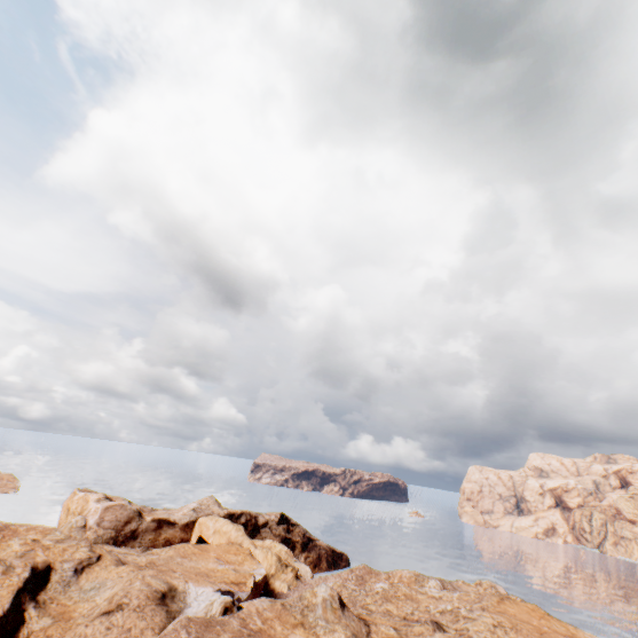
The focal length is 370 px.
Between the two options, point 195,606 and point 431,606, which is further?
point 431,606

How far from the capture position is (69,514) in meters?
59.8

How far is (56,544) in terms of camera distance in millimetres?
32187

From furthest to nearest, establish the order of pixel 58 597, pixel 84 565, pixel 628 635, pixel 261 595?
pixel 628 635, pixel 261 595, pixel 84 565, pixel 58 597

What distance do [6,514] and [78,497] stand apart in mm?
29922

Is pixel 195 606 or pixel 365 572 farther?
pixel 365 572

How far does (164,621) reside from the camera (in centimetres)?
2229

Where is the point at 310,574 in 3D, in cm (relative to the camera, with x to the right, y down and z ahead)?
(-120, 3813, 5202)

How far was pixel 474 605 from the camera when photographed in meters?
31.4

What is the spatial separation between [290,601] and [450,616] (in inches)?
548

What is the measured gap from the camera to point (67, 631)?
2248cm

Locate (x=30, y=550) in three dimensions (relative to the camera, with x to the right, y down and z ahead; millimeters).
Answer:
(-24006, 19588, 29433)

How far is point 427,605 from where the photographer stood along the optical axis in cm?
3324

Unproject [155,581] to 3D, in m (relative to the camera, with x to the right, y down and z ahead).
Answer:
(-11.89, 19.34, 25.63)

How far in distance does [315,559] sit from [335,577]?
28336 mm

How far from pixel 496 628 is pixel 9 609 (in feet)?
111

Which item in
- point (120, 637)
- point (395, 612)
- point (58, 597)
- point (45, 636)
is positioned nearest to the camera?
point (120, 637)

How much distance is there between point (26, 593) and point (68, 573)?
4.80 metres

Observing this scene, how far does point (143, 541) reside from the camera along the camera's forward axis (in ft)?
167

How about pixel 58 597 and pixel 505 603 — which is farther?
pixel 505 603

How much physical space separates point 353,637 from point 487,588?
38016 millimetres

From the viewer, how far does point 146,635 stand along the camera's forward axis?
68.1 feet

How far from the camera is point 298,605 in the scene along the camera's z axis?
2593 centimetres
